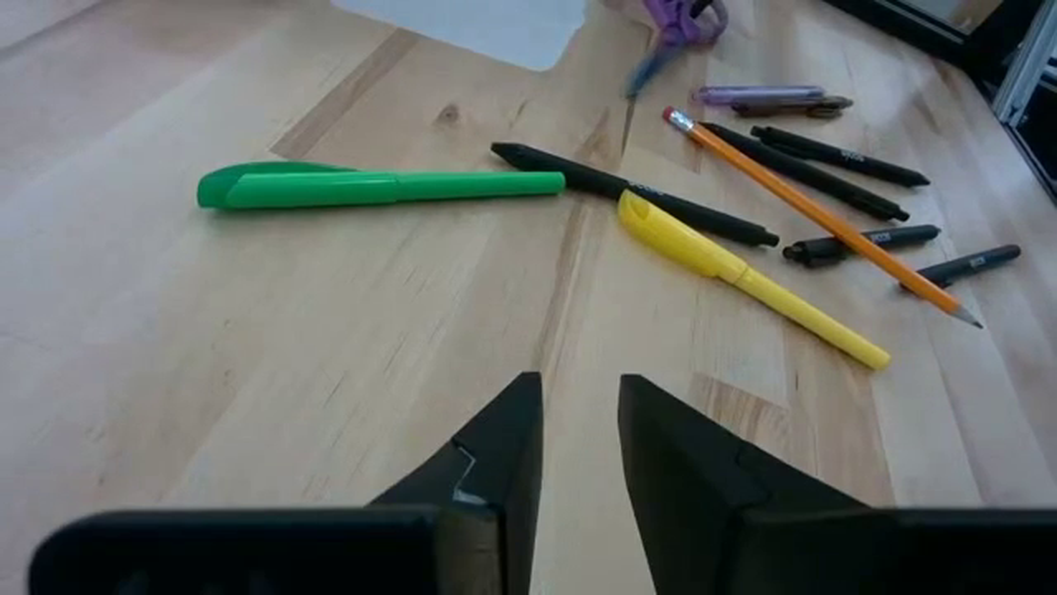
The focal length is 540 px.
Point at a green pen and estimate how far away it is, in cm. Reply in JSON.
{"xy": [382, 185], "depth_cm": 19.7}
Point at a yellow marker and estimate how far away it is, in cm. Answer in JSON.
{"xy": [752, 281], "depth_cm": 23.5}
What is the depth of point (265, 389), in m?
0.148
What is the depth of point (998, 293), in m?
0.317
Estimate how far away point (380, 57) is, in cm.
25.5
